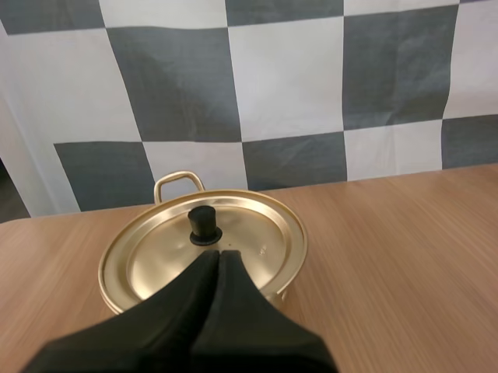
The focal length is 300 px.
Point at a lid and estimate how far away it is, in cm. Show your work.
Location: (165, 238)
Endpoints: (110, 246), (303, 226)
Size in pixels = sqrt((303 - 110)**2 + (246 - 226)**2) = 194 px
Physical size ~ 16.9 cm
Distance = focal length * physical size / size in pixels = 300 * 16.9 / 194 = 26.1 cm
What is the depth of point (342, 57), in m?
0.426
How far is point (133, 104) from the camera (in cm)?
43.7
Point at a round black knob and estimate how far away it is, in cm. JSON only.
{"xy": [205, 235], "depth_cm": 25.9}
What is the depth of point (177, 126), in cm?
44.6
